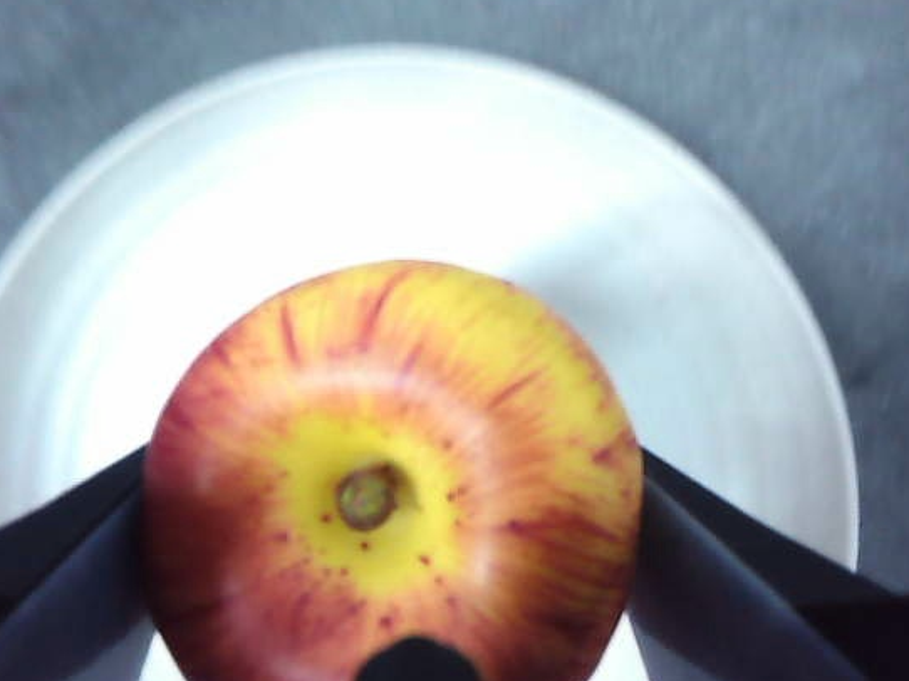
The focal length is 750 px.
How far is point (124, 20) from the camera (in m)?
0.217
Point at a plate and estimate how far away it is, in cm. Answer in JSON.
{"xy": [290, 170], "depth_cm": 19.1}
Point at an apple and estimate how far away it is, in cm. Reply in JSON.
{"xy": [396, 455], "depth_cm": 9.2}
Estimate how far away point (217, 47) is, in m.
0.213
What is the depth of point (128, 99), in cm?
21.2
